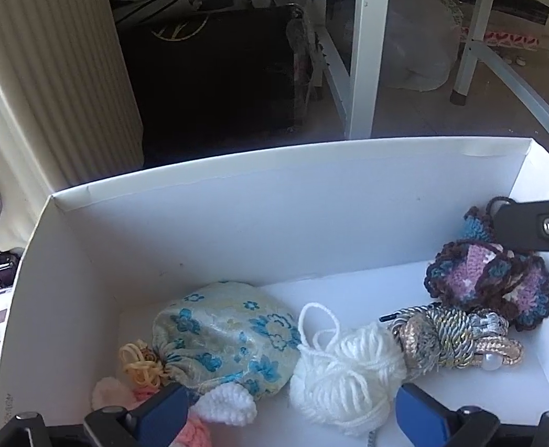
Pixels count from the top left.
[INFO] closer: the surface at 170,273 or the surface at 309,79: The surface at 170,273
[INFO] the white box @ 282,209 ↔ the surface at 491,178 distance: 14.2 centimetres
[INFO] straight-line distance the surface at 170,273 to the surface at 309,79: 46.2 centimetres
[INFO] direct distance the surface at 525,385–the surface at 40,238: 31.2 centimetres
